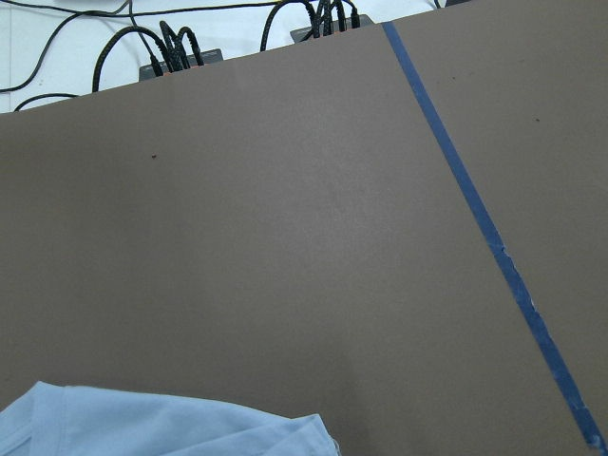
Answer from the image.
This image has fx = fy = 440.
3D distance between the spot at pixel (x=347, y=158) and the spot at pixel (x=192, y=339) (centimeters): 16.9
range to the spot at pixel (x=347, y=158) (centimeters): 33.0
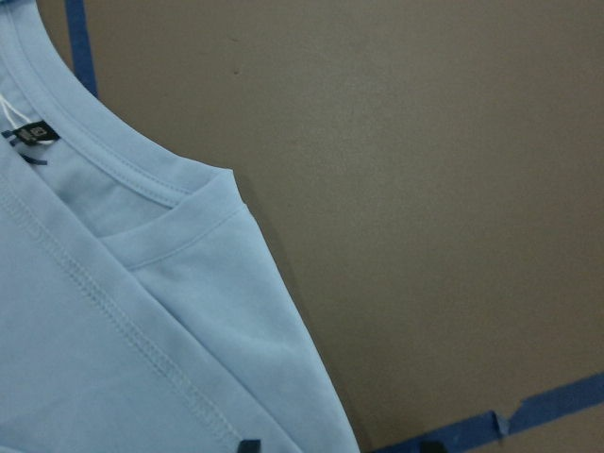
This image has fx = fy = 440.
3D distance between the spot at pixel (x=28, y=293) and the spot at pixel (x=313, y=241) (centimeters): 12.2
range to the spot at pixel (x=242, y=270) (centimeters): 18.4
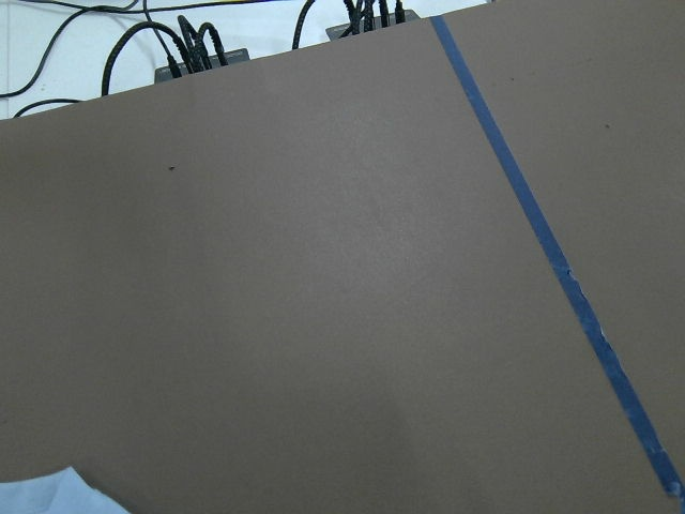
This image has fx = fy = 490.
3D distance between the spot at pixel (x=60, y=395) and the spot at pixel (x=445, y=245) (centimeters): 23.6
range to the spot at pixel (x=84, y=197) (centimeters): 32.7
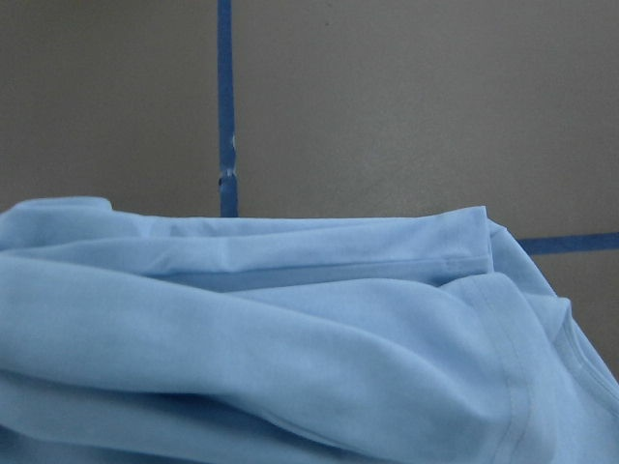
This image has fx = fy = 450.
3D distance between the spot at pixel (x=473, y=392) and the spot at pixel (x=5, y=27) (centimeters): 38.0
range to the spot at pixel (x=384, y=403) (centimeters): 18.9
